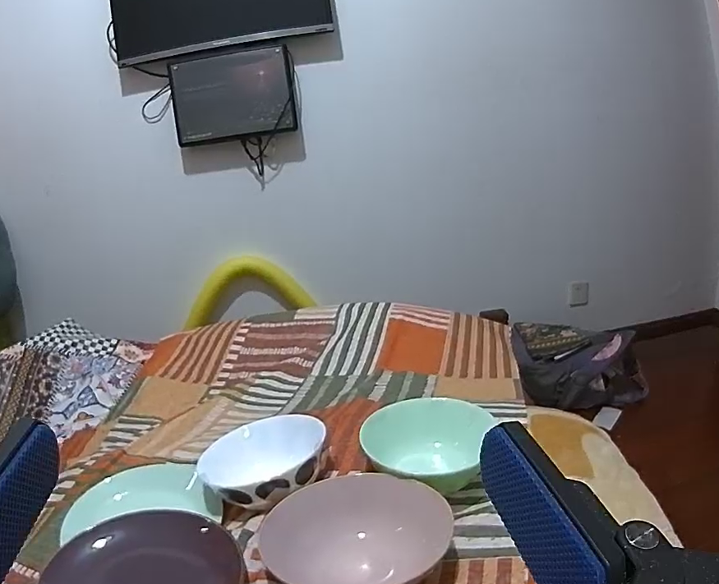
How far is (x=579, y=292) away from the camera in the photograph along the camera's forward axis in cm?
189.6

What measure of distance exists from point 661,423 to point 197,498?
156.7cm

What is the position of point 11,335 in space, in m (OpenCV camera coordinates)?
(-1.300, 0.171, 1.591)

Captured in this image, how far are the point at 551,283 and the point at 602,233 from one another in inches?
11.59

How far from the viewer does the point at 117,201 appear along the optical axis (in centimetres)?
161.4

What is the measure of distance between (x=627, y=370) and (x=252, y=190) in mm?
1424

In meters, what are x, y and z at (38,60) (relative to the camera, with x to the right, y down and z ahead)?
(-1.122, -0.854, 1.424)

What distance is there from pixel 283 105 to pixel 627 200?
136.2 cm

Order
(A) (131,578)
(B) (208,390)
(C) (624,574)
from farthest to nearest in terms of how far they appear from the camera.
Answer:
(B) (208,390), (A) (131,578), (C) (624,574)

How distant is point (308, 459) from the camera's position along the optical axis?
0.465 meters

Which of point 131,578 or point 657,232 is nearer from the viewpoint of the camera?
point 131,578

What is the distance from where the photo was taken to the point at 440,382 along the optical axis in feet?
2.502

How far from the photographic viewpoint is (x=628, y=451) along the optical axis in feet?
4.505

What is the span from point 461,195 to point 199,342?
109.9 cm

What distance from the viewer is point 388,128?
1644mm

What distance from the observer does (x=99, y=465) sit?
22.13 inches

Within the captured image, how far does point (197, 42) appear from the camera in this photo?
4.677 feet

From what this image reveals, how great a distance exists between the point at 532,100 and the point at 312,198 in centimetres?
87.3

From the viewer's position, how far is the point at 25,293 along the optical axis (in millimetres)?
1659

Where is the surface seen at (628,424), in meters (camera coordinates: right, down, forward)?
(0.919, 0.432, 1.498)

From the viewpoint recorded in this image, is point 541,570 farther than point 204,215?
No

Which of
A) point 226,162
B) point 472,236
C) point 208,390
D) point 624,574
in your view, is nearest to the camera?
point 624,574

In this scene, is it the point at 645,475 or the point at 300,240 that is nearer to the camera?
the point at 645,475
